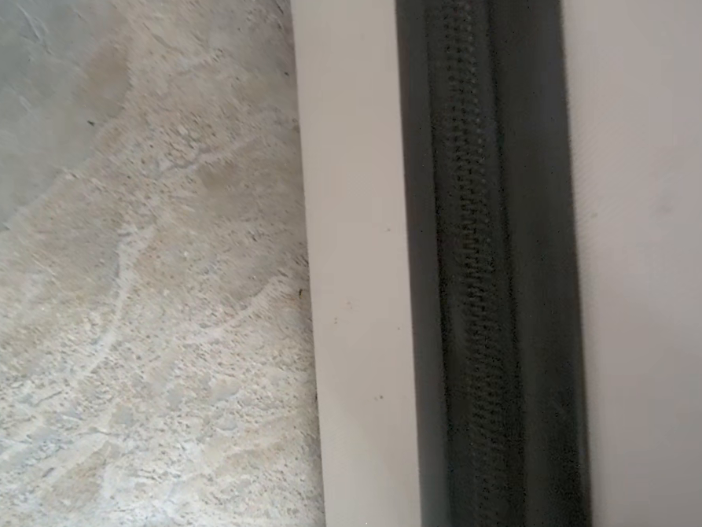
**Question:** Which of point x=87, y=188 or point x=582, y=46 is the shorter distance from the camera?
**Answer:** point x=582, y=46

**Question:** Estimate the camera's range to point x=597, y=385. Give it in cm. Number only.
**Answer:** 9.1

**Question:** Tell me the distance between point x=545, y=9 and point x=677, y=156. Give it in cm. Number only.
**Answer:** 3.3

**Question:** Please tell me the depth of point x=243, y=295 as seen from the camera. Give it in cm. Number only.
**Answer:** 19.9

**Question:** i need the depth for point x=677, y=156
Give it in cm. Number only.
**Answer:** 7.6

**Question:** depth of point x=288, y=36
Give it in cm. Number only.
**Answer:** 21.3

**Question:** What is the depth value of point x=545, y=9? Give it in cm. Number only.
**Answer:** 8.9

